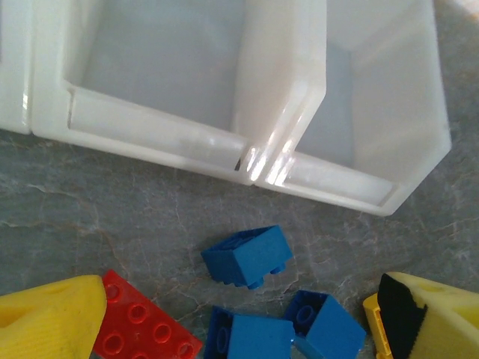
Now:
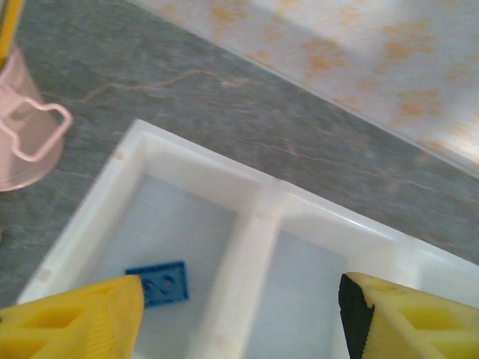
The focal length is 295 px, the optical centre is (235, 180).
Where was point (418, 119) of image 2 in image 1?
out of view
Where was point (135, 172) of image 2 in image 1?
out of view
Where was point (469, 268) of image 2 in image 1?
out of view
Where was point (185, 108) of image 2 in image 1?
out of view
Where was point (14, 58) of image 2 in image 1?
out of view
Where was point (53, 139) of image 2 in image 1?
out of view
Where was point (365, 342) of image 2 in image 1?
on the gripper
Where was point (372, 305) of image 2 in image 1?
on the gripper
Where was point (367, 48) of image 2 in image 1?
out of view
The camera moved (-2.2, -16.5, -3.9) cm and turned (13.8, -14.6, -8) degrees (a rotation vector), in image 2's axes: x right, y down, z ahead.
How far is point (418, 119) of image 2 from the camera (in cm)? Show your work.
Match in image 1: out of view, so can't triangulate
Estimated depth: about 40.3 cm
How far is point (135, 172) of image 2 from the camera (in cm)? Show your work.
Match in image 1: out of view, so can't triangulate
Estimated depth: about 24.4 cm
